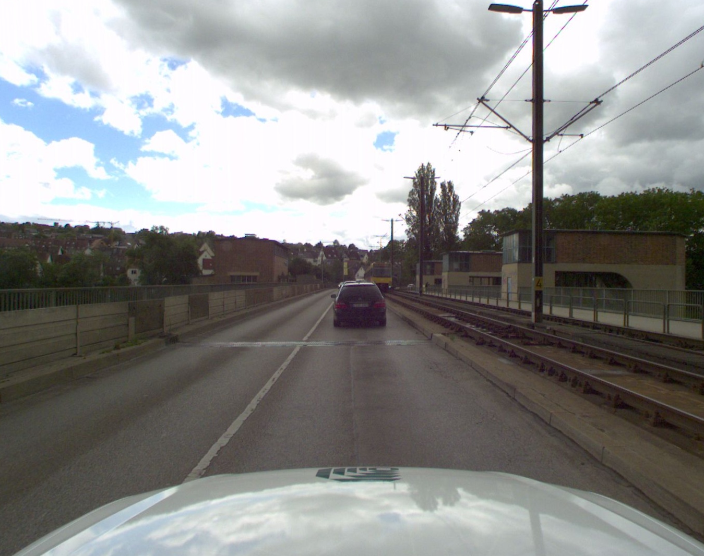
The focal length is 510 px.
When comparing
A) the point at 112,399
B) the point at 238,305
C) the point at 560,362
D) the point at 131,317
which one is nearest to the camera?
the point at 112,399

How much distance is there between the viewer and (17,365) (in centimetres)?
746

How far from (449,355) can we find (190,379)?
15.8ft

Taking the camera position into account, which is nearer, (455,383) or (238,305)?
(455,383)

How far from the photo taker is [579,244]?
125 ft

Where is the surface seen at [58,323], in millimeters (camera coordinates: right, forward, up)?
(-4972, 8554, -764)

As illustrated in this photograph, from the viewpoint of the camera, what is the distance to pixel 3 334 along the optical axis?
23.7 ft

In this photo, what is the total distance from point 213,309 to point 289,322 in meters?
2.76

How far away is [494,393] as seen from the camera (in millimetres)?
6445

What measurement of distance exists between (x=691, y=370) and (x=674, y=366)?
4.42 ft

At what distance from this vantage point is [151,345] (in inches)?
441

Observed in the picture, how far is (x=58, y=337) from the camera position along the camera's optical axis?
8.51 metres

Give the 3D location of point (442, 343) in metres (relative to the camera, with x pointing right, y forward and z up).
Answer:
(2.01, 11.33, -1.45)

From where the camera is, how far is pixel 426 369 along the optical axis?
27.5 feet

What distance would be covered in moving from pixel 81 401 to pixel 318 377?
321 cm

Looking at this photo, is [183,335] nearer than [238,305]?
Yes

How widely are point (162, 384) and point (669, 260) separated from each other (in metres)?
40.7

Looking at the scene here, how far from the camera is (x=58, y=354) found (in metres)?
8.54

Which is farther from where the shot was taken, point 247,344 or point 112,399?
point 247,344

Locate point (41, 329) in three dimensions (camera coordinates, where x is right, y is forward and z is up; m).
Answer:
(-4.97, 8.06, -0.82)

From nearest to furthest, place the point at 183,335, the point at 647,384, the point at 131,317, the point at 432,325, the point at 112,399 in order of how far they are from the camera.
the point at 112,399
the point at 647,384
the point at 131,317
the point at 183,335
the point at 432,325

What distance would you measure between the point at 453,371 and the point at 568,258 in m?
33.3

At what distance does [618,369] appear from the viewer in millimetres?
8018
